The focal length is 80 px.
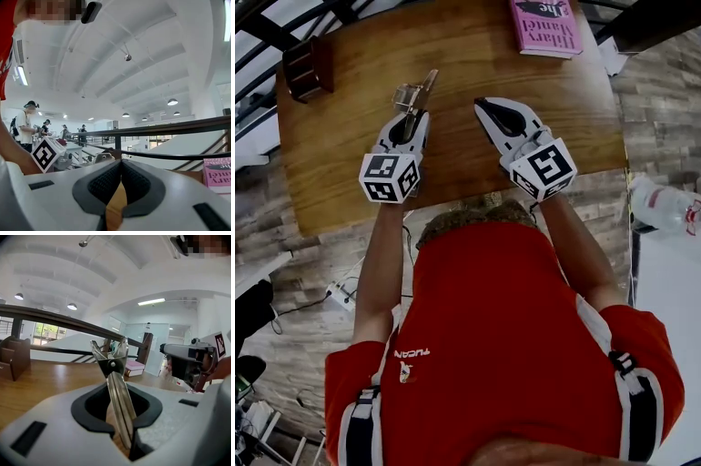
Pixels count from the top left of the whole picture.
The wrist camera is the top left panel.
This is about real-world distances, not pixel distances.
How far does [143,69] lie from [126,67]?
75.2 cm

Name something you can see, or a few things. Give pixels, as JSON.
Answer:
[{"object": "book", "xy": [226, 177]}]

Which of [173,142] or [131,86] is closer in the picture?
[173,142]

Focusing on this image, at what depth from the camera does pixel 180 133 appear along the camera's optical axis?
36.2 centimetres

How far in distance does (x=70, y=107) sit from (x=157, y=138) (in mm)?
7035

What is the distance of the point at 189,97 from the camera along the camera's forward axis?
3.924m

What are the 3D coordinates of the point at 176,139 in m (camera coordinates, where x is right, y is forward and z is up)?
(1.415, 1.419, -0.547)

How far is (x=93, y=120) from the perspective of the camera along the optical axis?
18.000 ft

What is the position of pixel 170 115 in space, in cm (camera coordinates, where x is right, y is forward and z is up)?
(463.0, 556.7, 5.0)

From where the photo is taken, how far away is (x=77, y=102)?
447.7 cm

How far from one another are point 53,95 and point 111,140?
4.757m

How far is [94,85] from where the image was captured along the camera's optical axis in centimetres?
416.5

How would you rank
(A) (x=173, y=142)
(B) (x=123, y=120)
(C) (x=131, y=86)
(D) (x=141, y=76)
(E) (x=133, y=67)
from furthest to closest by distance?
(B) (x=123, y=120), (C) (x=131, y=86), (D) (x=141, y=76), (E) (x=133, y=67), (A) (x=173, y=142)

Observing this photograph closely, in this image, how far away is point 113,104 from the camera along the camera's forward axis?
585.4 cm

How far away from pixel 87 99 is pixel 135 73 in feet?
10.908

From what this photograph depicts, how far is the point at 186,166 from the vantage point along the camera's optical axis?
1.078 meters

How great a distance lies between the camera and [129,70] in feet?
10.672

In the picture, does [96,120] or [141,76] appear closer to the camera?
[141,76]
